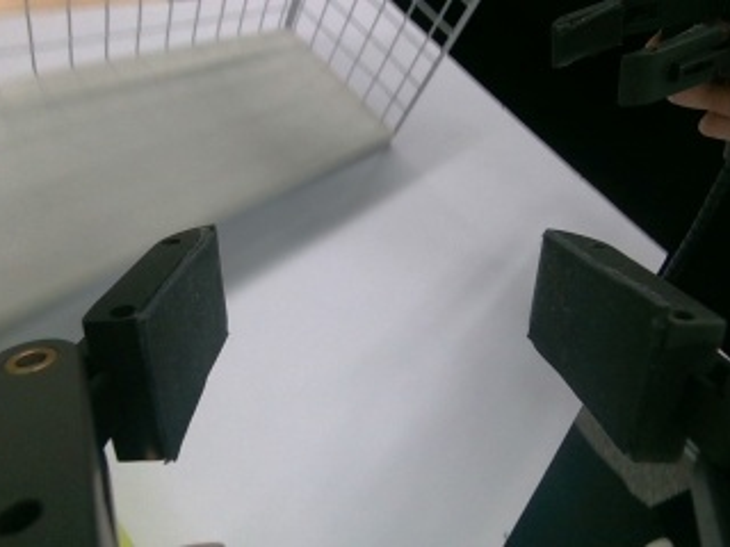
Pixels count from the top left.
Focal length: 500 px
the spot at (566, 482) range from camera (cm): 34
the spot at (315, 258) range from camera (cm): 35
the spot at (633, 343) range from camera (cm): 8
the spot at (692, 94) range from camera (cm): 28
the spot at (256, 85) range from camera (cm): 41
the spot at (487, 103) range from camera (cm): 60
